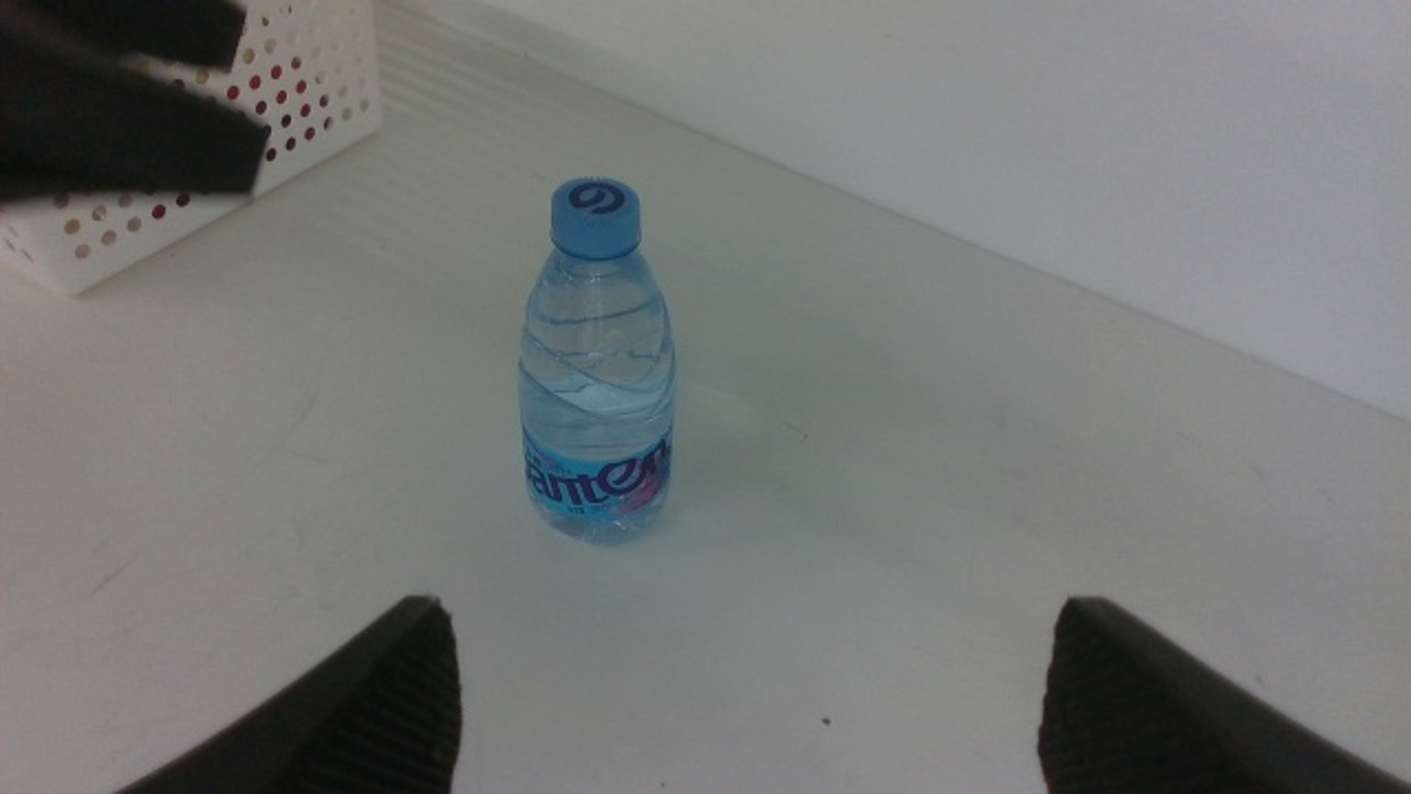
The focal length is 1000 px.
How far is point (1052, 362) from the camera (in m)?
0.56
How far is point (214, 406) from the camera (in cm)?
50.5
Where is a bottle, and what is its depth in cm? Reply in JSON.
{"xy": [596, 342], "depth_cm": 38.0}
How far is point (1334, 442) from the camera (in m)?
0.52
